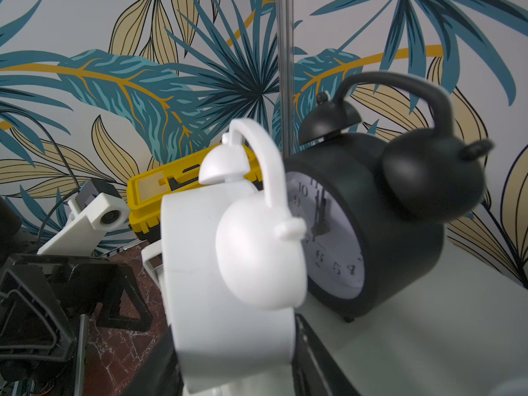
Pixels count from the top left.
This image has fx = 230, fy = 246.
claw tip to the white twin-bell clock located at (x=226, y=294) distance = 29 mm
